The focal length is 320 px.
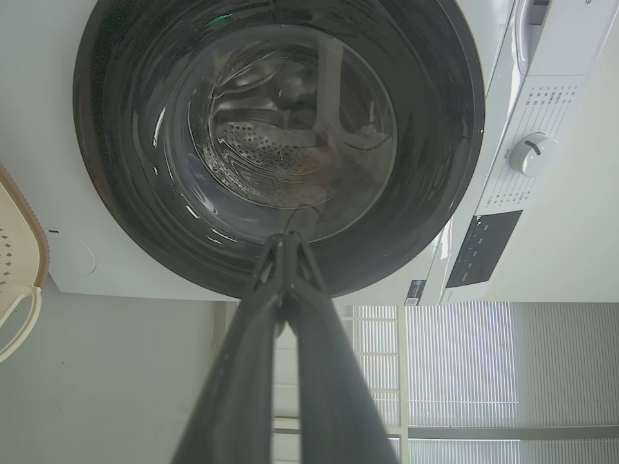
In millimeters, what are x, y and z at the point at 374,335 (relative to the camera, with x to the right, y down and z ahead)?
(407, 655, 2060)

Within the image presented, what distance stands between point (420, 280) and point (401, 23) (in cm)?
40.4

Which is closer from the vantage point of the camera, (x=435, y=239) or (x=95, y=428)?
(x=435, y=239)

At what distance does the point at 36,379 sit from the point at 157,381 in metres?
0.57

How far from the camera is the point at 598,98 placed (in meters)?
0.41

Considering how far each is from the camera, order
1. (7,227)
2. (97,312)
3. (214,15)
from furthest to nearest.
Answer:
(97,312), (7,227), (214,15)

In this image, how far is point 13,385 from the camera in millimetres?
537

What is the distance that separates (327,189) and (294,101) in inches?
5.55

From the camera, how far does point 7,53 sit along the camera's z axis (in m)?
0.35

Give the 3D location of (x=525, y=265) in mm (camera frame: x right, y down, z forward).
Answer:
(396, 62, 600)

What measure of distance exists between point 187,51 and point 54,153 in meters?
0.26

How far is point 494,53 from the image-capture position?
1.193 feet

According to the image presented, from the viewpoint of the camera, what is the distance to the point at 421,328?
1.96 m

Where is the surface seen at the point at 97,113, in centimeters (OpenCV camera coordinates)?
(-25.8, -14.5, 36.6)

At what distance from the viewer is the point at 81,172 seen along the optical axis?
17.51 inches

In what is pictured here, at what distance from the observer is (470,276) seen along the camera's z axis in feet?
1.91

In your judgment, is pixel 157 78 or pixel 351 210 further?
pixel 351 210

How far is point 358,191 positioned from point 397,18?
0.754ft

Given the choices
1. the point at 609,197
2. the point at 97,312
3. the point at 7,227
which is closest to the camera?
the point at 7,227

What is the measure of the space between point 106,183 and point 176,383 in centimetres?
113.3

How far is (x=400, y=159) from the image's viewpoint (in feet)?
1.40

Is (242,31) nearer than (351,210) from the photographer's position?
Yes

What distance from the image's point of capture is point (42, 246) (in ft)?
1.40
